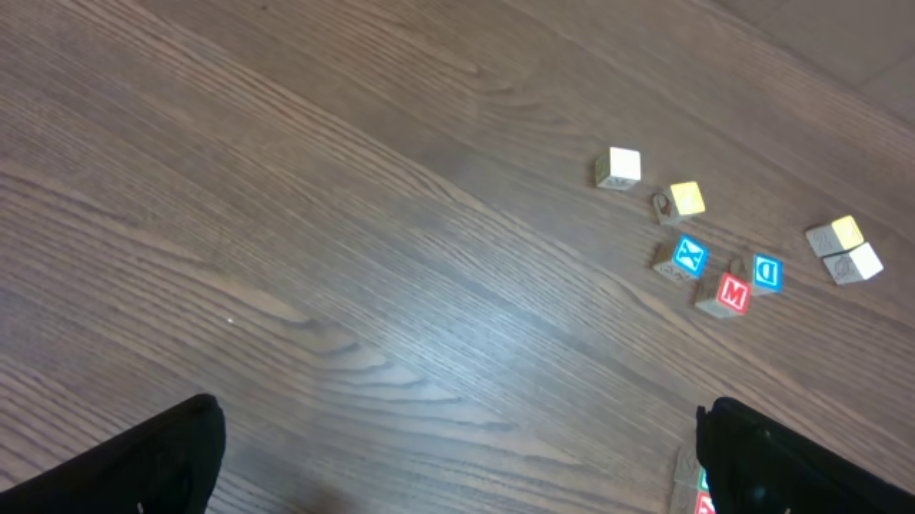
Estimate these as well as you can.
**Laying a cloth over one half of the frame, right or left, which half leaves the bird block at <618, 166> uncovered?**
Left.

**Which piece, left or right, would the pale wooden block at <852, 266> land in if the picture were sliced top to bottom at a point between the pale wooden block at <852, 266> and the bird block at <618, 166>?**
Right.

